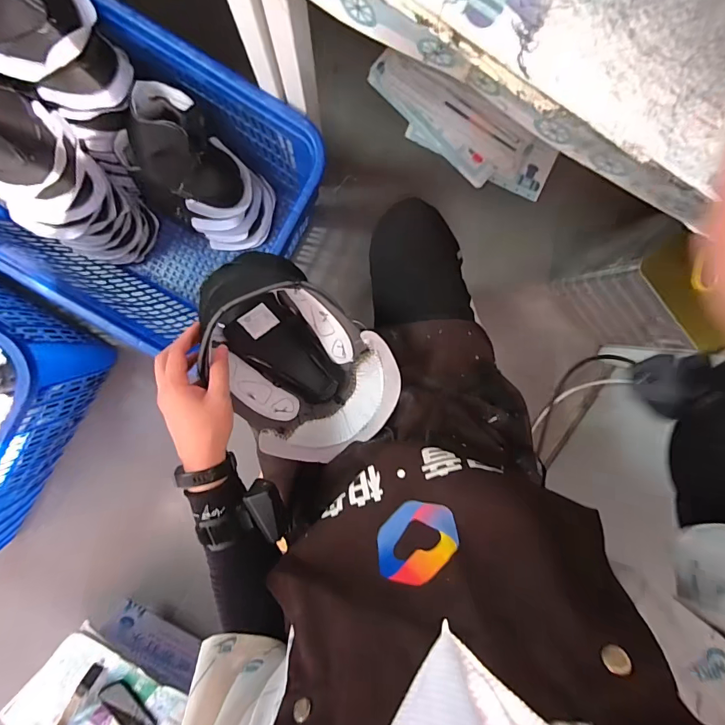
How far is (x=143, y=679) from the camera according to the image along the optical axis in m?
0.99

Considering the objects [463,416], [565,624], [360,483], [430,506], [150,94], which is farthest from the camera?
[150,94]

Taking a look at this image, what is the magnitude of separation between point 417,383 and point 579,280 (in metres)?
0.67

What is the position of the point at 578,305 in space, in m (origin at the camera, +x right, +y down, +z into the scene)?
(0.547, -0.142, 1.054)

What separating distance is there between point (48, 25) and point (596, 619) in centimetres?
105.7

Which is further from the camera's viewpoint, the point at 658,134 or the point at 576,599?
the point at 658,134

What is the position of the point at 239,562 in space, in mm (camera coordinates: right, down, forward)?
(-138, 224, 429)

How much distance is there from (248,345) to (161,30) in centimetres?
59.1

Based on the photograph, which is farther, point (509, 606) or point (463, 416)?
point (463, 416)

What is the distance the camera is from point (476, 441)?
21.35 inches

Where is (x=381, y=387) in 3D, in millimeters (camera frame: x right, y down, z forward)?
(25, 35, 543)

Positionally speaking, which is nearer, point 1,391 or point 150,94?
point 150,94

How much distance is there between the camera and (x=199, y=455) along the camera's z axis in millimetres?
419

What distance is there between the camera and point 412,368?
0.58m

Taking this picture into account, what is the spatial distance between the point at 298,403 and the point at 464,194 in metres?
0.85

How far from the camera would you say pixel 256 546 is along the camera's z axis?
0.43 meters

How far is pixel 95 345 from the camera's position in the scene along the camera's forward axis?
1.07 m

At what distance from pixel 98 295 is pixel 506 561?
0.93m

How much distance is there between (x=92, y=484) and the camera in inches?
57.91

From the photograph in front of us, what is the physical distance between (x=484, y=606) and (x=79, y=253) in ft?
3.95

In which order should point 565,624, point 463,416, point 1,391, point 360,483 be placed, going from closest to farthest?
point 565,624 < point 360,483 < point 463,416 < point 1,391

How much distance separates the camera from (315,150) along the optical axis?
0.72 meters

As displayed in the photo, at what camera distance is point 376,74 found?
104.9 centimetres
